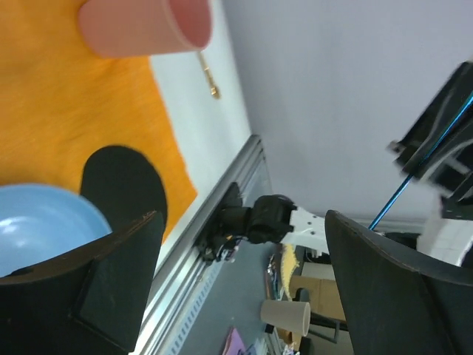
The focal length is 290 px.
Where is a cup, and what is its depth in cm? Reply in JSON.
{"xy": [141, 25], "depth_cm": 27.4}
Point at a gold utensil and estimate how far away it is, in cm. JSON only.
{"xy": [208, 74], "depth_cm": 57.1}
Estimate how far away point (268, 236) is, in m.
0.539
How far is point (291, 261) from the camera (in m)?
1.088
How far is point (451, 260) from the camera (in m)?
0.473
